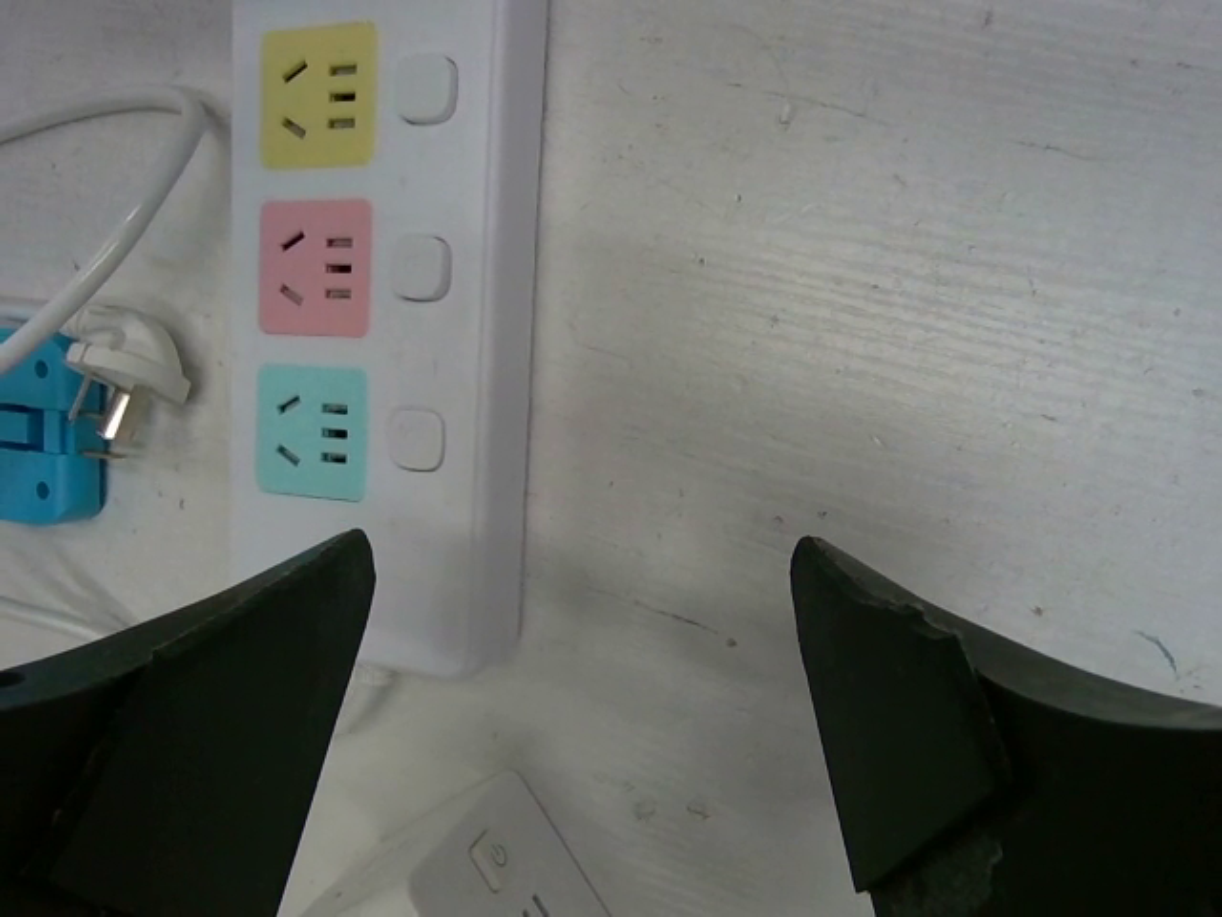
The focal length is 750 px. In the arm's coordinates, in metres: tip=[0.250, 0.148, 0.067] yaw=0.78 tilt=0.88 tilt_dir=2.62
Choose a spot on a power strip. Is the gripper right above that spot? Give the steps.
Power strip: at (388, 115)
Going straight down, the gripper lands at: (649, 523)
Gap right in the picture ≈ -0.057 m
Gap up in the picture ≈ 0.100 m
Picture right, in the arm's axes = (cos(yaw), sin(yaw)) = (cos(0.78), sin(0.78)) = (0.711, 0.703)
Picture up, in the arm's axes = (-sin(yaw), cos(yaw)) = (-0.703, 0.711)
Move = gap right · picture right + gap up · picture up = -0.057 · (0.711, 0.703) + 0.100 · (-0.703, 0.711) = (-0.111, 0.031) m
Target = tip + move = (0.250, 0.148) + (-0.111, 0.031) = (0.139, 0.179) m
Distance to move = √((-0.111)² + 0.031²) = 0.115 m
Lined up (within 0.02 m)? 0.115 ≥ 0.02, so no
